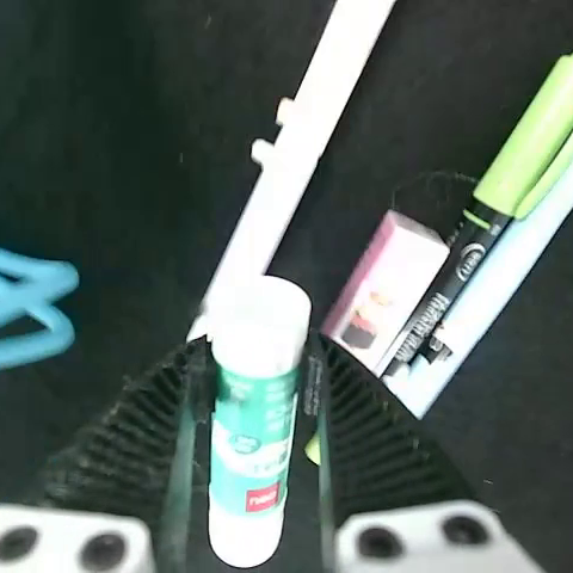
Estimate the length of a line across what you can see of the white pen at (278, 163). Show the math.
Physical size: about 1.8 cm
Edge pixels: (252, 151), (310, 178)
Apparent size = sqrt((310 - 252)^2 + (178 - 151)^2) = 64 px
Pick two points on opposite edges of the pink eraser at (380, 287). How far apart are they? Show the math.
Physical size: about 2.0 cm
Edge pixels: (354, 272), (414, 306)
Apparent size = sqrt((414 - 354)^2 + (306 - 272)^2) = 69 px
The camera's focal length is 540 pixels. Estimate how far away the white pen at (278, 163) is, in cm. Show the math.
Distance from the camera = focal length * physical size / apparent size = 540 * 1.8 / 64 = 15.2 cm
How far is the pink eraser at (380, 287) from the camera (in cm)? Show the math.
Distance from the camera = focal length * physical size / apparent size = 540 * 2.0 / 69 = 15.7 cm
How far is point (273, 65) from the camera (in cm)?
14.2
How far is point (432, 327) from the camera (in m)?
0.165
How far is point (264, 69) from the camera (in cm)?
14.3
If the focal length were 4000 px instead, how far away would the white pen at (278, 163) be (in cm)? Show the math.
Distance from the camera = focal length * physical size / apparent size = 4000 * 1.8 / 64 = 112.5 cm
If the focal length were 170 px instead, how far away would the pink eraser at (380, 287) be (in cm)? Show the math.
Distance from the camera = focal length * physical size / apparent size = 170 * 2.0 / 69 = 4.9 cm
